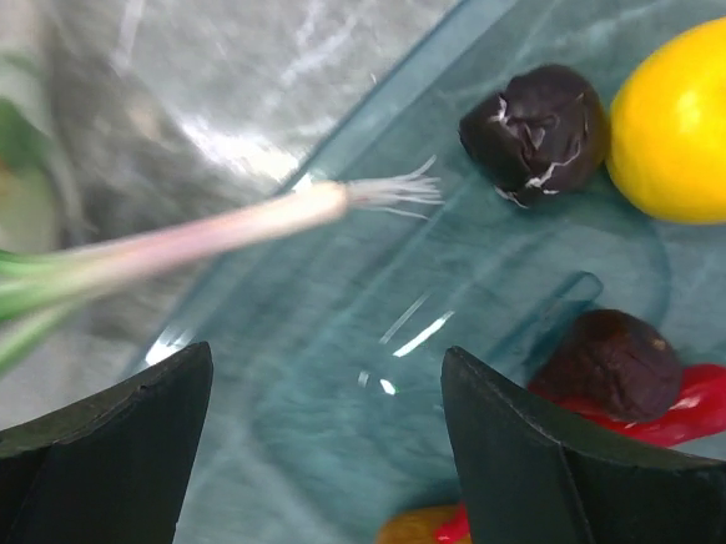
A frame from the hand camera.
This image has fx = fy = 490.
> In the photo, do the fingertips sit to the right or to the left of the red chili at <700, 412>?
left
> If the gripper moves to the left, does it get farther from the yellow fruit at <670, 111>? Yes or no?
Yes
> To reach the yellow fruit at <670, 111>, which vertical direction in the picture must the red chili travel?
up
